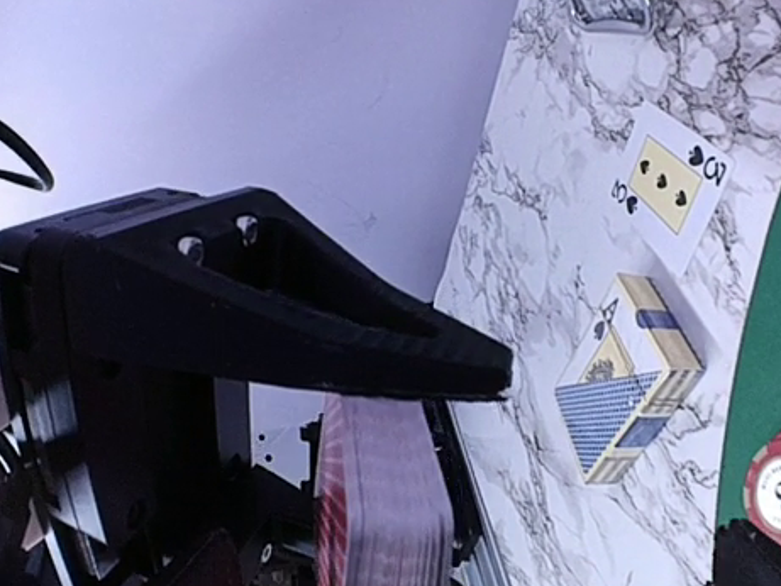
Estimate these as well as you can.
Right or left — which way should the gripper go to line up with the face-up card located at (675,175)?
right
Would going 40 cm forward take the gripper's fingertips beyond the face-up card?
yes
